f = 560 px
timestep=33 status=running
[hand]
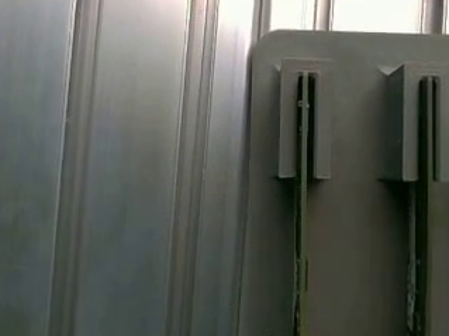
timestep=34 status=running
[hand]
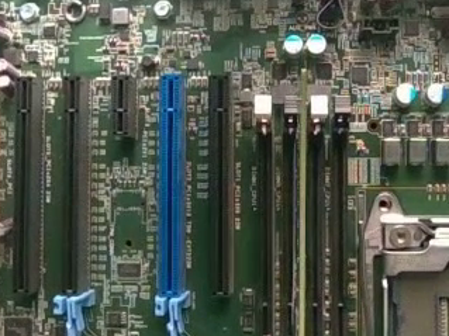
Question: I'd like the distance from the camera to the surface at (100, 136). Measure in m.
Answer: Roughly 0.242 m from the viewpoint.

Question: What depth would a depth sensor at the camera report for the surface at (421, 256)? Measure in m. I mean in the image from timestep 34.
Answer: 0.216 m, roughly.

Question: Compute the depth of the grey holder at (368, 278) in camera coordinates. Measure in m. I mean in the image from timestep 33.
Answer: Somewhere near 0.181 m.

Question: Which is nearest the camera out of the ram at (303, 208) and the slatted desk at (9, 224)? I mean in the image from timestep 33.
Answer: The ram, by the look of it.

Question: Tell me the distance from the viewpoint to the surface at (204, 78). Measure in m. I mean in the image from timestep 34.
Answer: About 0.235 m.

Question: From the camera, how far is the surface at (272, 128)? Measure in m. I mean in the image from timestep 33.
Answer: Close to 0.185 m.

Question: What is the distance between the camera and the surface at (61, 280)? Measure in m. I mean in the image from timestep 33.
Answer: Around 0.195 m.

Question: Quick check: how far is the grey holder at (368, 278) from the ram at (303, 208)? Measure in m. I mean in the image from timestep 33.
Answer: Roughly 0.041 m in a straight line.

